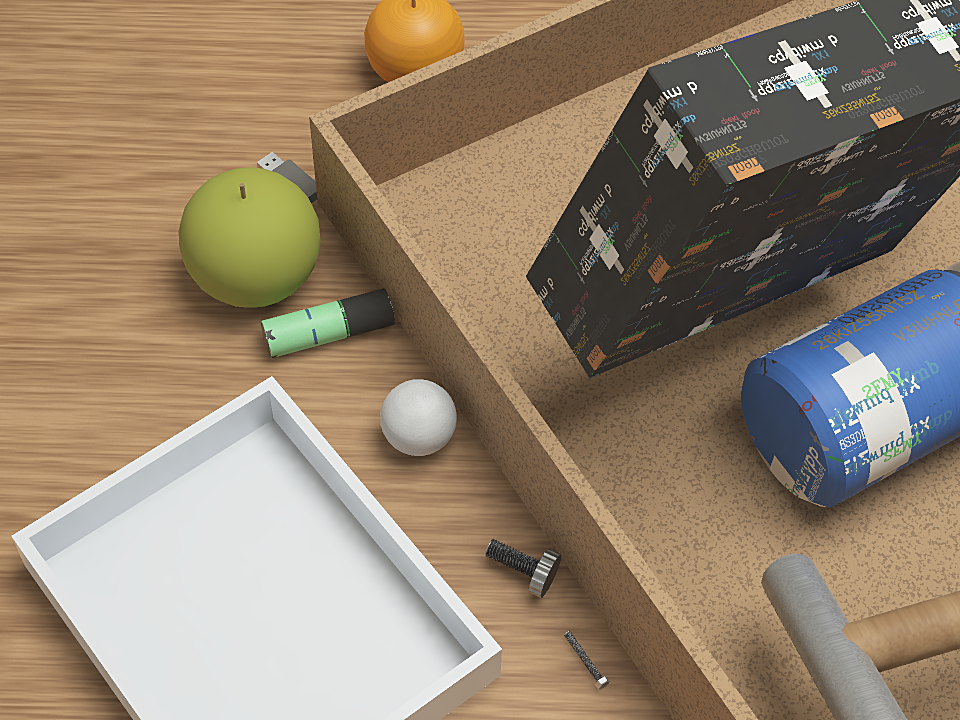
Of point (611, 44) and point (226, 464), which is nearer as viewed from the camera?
point (226, 464)

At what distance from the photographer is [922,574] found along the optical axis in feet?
2.876

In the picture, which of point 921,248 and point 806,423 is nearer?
point 806,423

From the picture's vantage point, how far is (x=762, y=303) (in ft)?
2.891

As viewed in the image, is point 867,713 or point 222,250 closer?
point 867,713

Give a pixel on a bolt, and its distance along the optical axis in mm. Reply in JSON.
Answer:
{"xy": [587, 661], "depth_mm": 846}

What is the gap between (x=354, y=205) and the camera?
3.081 ft

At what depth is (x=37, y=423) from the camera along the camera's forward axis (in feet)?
3.019

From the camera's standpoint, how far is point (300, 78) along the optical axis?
1058mm

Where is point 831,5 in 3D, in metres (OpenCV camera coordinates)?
(0.222, -0.224, 1.095)

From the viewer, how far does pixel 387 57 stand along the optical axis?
101.7 cm

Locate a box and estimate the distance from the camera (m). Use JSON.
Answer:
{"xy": [756, 175], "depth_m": 0.704}

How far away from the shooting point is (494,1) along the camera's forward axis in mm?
1096

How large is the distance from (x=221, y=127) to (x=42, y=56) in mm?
127

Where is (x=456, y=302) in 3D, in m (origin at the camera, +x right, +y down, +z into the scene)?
(-0.012, -0.029, 0.876)

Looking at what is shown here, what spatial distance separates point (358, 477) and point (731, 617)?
0.204 m

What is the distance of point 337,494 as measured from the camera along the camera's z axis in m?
0.894

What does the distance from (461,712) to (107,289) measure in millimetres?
318

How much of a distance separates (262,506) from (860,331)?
31.5cm
